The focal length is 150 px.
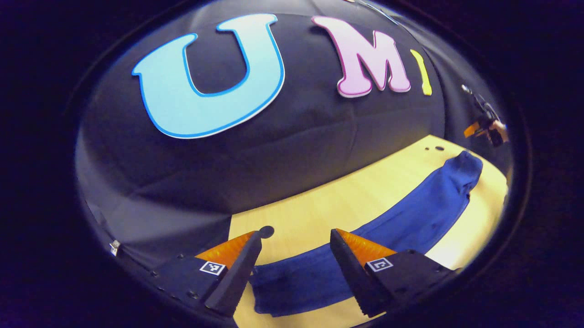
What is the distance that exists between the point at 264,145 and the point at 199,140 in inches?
5.09

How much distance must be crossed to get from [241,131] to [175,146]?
14.0 cm

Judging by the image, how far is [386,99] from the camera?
286 mm

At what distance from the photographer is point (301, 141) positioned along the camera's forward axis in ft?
1.001

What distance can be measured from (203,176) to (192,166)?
0.038 meters

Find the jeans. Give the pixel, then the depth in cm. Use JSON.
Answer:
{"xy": [402, 223], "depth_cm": 25.4}

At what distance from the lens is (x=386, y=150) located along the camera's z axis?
1.408 ft

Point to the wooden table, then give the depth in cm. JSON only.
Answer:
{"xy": [337, 205], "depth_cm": 38.2}

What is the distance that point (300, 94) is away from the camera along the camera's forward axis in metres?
0.233

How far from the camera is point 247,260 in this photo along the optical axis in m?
0.090

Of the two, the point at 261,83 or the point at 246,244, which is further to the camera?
the point at 261,83

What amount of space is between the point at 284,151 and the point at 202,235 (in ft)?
1.322

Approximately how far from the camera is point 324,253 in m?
0.263

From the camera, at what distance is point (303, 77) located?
212 millimetres

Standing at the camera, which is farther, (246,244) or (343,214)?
(343,214)

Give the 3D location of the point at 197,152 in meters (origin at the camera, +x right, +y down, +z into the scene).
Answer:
(-0.185, -0.033, 0.241)

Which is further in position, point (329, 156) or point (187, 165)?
point (329, 156)

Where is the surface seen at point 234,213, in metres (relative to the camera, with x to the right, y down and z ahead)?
(-0.185, 0.170, 0.424)

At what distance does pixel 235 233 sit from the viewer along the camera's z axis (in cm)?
38.2
